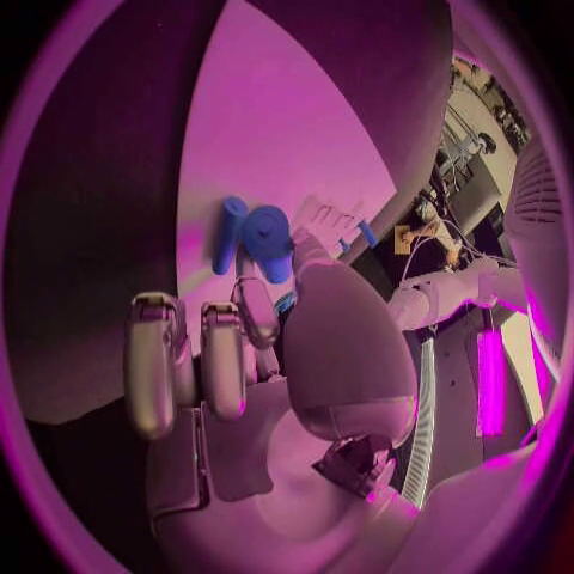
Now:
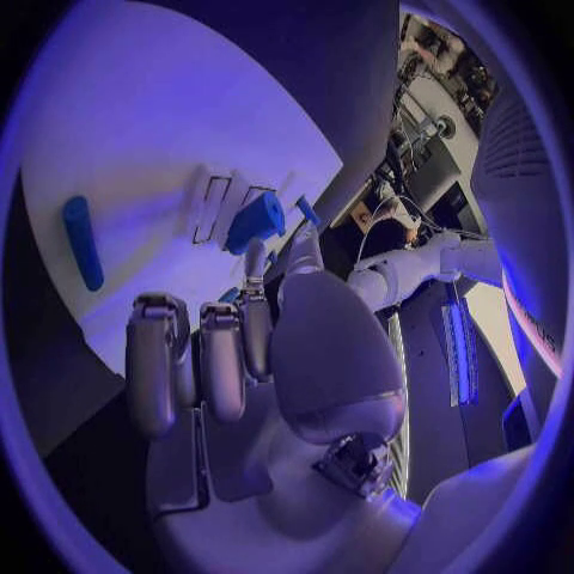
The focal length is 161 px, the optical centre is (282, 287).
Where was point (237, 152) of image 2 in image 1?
[335, 187]
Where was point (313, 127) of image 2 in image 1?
[383, 167]
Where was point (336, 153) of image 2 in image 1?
[392, 180]
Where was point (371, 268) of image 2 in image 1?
[415, 287]
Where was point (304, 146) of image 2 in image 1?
[374, 181]
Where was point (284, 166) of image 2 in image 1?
[358, 197]
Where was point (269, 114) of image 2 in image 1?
[360, 161]
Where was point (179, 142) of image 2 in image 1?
[307, 177]
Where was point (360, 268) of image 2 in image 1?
[405, 286]
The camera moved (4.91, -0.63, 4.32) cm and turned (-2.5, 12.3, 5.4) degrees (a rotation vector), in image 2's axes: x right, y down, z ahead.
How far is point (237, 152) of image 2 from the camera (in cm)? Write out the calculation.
Same point in image 1: (335, 187)
Lens distortion: too large to triangulate
Estimated depth ≈ 10.6 cm
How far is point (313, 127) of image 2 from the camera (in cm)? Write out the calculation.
Same point in image 1: (383, 167)
Lens distortion: too large to triangulate
Estimated depth ≈ 13.9 cm
